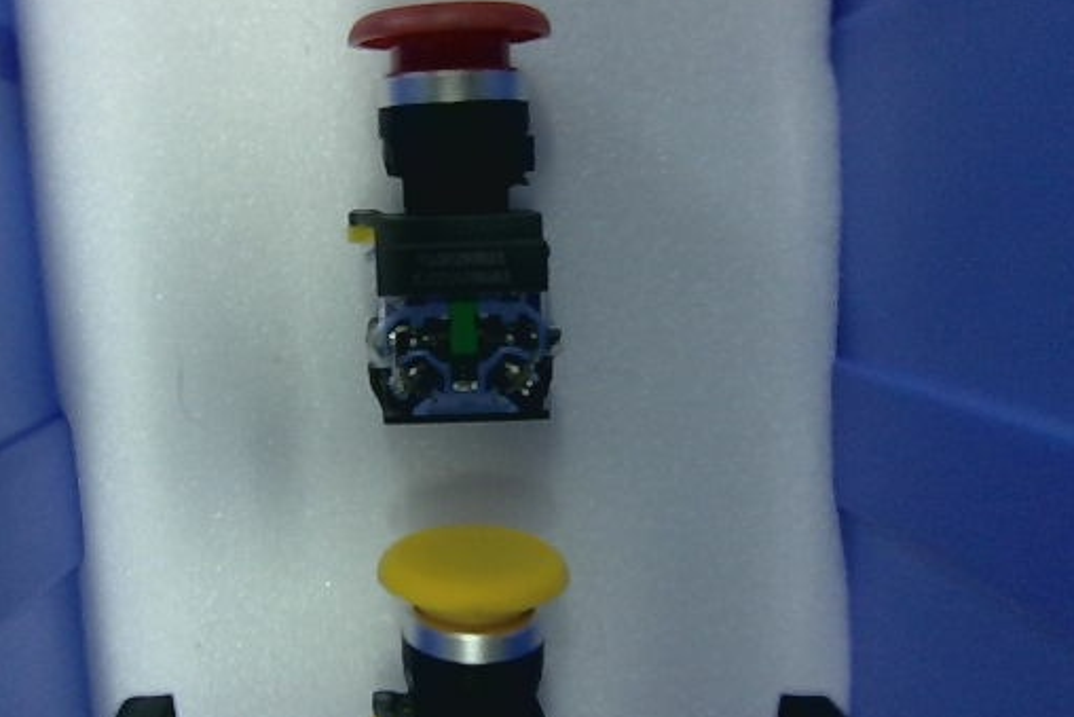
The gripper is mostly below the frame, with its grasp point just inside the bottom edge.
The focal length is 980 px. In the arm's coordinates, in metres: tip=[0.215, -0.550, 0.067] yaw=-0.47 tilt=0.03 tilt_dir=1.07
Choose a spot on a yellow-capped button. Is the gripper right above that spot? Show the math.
Yellow-capped button: at (472, 576)
Going straight down, the gripper lands at: (474, 645)
Gap right in the image ≈ 0.001 m
Gap up in the image ≈ 0.012 m
Image right, in the arm's axes = (cos(yaw), sin(yaw)) = (cos(-0.47), sin(-0.47)) = (0.892, -0.453)
Image up, in the arm's axes = (-sin(yaw), cos(yaw)) = (0.453, 0.892)
Move = gap right * image right + gap up * image up = 0.001 * (0.892, -0.453) + 0.012 * (0.453, 0.892) = (0.006, 0.010) m
Target = tip + move = (0.215, -0.550) + (0.006, 0.010) = (0.221, -0.540) m
Length of the move = sqrt(0.006^2 + 0.010^2) = 0.012 m
Lined up (within 0.02 m)? 0.012 < 0.02, so yes
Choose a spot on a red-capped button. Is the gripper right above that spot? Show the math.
Red-capped button: at (461, 32)
Going straight down, the gripper lands at: (474, 645)
Gap right in the image ≈ 0.000 m
Gap up in the image ≈ 0.115 m
Image right, in the arm's axes = (cos(yaw), sin(yaw)) = (cos(-0.47), sin(-0.47)) = (0.892, -0.453)
Image up, in the arm's axes = (-sin(yaw), cos(yaw)) = (0.453, 0.892)
Move = gap right * image right + gap up * image up = 0.000 * (0.892, -0.453) + 0.115 * (0.453, 0.892) = (0.052, 0.103) m
Target = tip + move = (0.215, -0.550) + (0.052, 0.103) = (0.267, -0.447) m
Length of the move = sqrt(0.052^2 + 0.103^2) = 0.115 m
Lined up (within 0.02 m)? 0.115 >= 0.02, so no
